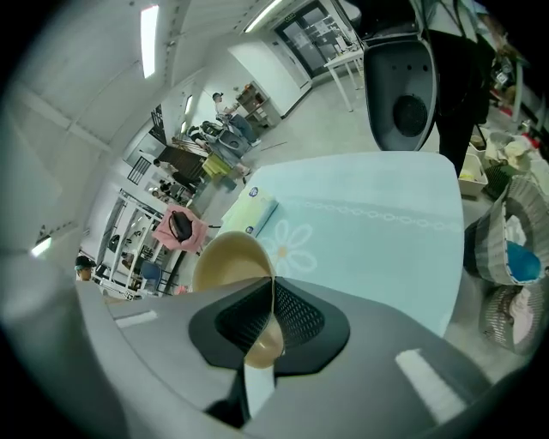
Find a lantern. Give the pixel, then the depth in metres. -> not found
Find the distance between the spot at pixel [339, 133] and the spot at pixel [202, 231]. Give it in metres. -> 2.34
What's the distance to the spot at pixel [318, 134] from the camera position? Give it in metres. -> 1.72
